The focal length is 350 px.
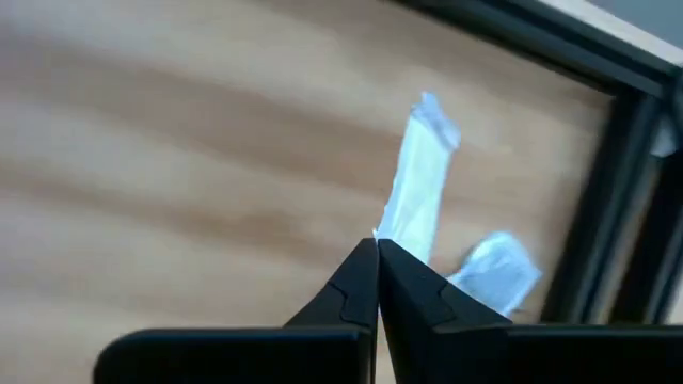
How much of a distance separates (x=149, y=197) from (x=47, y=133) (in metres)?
0.048

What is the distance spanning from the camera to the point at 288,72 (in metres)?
0.166

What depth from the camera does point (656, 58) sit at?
0.625 feet

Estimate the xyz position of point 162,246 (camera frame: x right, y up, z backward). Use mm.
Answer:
(-88, -26, -164)

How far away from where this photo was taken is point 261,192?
0.171m

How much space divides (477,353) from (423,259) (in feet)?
0.525

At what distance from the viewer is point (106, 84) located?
0.488 feet

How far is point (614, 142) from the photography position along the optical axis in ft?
0.692

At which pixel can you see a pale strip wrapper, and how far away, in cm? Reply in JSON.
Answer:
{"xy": [419, 182], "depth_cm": 19.1}

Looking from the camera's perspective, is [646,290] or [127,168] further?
[646,290]

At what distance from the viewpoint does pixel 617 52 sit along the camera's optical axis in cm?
18.4

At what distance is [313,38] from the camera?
0.166 m

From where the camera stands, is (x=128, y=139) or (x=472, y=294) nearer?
(x=128, y=139)

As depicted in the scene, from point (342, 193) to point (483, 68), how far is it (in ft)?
0.342

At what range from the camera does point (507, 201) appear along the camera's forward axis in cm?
20.5

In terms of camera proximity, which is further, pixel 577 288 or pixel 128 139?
pixel 577 288

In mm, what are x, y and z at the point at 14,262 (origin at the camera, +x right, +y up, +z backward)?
(-147, -31, -150)

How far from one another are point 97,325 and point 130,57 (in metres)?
0.125
